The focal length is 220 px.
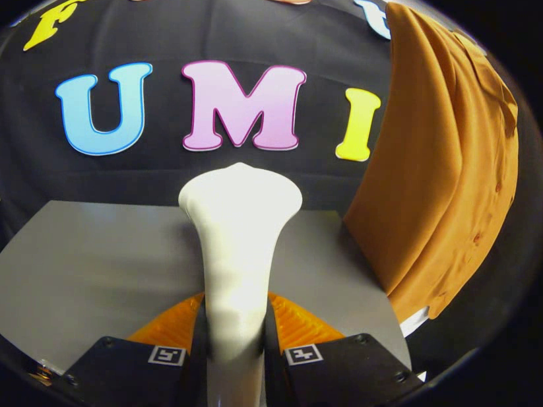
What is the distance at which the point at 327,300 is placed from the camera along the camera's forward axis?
7.20 inches

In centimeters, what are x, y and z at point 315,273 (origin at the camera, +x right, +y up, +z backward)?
(4.7, -8.2, -21.2)

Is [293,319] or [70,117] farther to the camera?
[70,117]

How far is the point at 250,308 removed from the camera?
4.24 inches

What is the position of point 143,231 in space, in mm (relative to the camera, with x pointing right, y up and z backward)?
(-154, -39, -227)

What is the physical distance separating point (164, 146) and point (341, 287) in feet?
1.950

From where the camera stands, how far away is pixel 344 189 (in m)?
0.871

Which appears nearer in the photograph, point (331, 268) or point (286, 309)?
point (286, 309)

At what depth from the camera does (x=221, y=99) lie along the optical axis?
1.733ft

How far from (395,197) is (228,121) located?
523 mm

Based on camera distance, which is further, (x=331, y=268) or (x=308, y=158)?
(x=308, y=158)

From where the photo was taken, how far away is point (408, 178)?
17.2cm

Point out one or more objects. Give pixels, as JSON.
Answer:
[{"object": "white garment steamer", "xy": [237, 248]}, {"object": "grey tabletop", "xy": [94, 275]}, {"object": "black cloth wall", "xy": [7, 157]}, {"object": "orange-brown shirt", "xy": [437, 169]}]

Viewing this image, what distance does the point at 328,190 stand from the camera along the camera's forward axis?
846 mm

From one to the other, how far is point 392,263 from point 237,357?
18.0cm

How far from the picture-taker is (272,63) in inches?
19.79

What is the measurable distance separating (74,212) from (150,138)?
1.239 ft

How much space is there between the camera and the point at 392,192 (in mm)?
196
